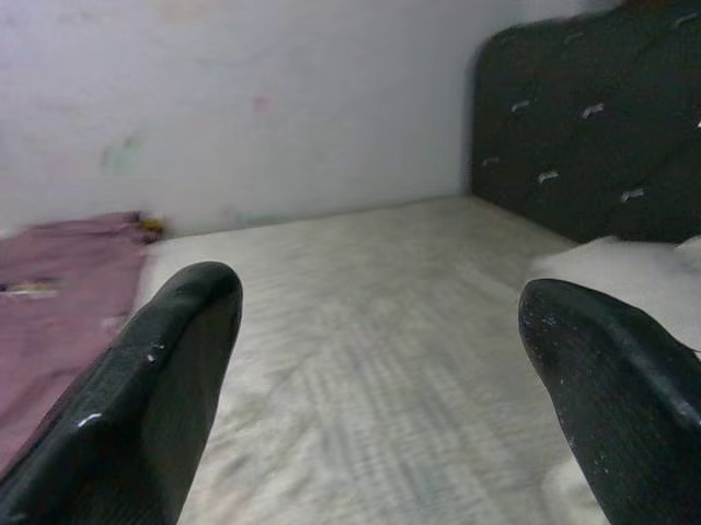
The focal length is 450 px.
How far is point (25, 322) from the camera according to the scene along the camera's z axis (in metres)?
0.917

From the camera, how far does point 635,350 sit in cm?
6.7

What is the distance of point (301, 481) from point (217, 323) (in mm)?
548

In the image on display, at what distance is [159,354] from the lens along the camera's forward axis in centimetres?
6.6

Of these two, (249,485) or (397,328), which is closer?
(249,485)

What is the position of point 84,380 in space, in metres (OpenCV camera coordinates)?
(-0.037, 0.017, 0.062)

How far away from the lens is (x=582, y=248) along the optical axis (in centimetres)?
85.1

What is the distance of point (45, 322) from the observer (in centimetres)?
91.6

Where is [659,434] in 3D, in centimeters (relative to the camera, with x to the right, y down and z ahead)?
(4.2, 2.4, 6.0)

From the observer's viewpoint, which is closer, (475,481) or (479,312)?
(475,481)

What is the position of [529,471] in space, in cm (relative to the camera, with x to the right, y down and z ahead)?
(22.0, 26.3, 55.6)

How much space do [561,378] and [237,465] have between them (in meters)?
0.597

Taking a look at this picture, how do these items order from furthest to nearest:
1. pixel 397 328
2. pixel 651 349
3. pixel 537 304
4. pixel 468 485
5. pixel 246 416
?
1. pixel 397 328
2. pixel 246 416
3. pixel 468 485
4. pixel 537 304
5. pixel 651 349

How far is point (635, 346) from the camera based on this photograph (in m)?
0.067

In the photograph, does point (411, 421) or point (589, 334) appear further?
point (411, 421)

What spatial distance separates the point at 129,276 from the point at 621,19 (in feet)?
4.235

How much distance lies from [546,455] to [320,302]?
53.8 centimetres

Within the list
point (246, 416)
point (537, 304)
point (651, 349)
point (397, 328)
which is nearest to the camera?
point (651, 349)

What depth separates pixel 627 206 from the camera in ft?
3.300

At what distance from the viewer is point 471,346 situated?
0.808m

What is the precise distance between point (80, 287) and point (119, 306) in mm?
170

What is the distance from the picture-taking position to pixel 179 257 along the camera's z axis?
1262 mm

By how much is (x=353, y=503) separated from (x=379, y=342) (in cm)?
33.5
